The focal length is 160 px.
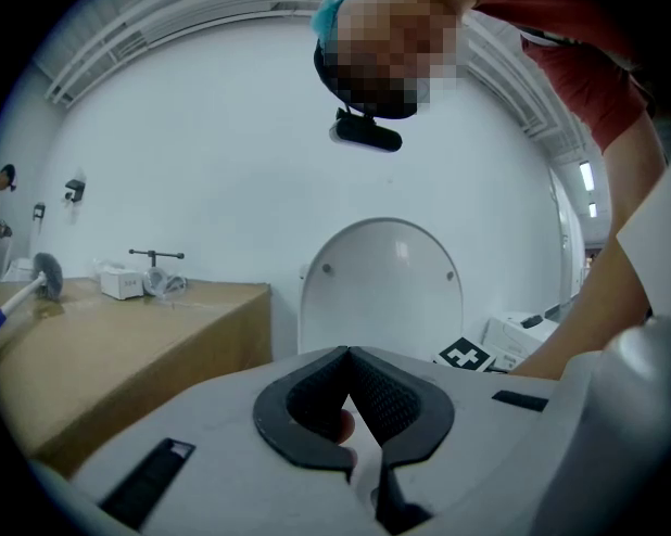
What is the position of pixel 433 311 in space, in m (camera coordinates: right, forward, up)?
(0.206, 0.306, -0.094)

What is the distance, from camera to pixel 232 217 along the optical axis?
0.446 m

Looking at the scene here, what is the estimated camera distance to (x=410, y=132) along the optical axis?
55.5cm

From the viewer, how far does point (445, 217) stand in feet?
1.901

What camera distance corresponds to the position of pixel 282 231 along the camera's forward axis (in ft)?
1.558

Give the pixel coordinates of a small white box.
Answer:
(119,280)

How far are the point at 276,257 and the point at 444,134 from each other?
3.245 feet

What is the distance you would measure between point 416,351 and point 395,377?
0.291 meters

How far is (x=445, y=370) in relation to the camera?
6.5 centimetres

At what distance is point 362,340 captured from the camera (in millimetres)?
278

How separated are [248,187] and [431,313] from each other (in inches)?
23.89

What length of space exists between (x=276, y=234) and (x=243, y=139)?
37.8 cm

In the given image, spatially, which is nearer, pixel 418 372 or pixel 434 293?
pixel 418 372

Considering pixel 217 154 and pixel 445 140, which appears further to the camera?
pixel 445 140

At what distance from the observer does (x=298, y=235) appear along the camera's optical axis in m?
0.483

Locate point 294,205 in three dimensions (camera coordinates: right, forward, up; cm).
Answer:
(-12.6, 47.9, 19.2)

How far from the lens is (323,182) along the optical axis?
493 mm

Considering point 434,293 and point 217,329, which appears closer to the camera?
point 217,329
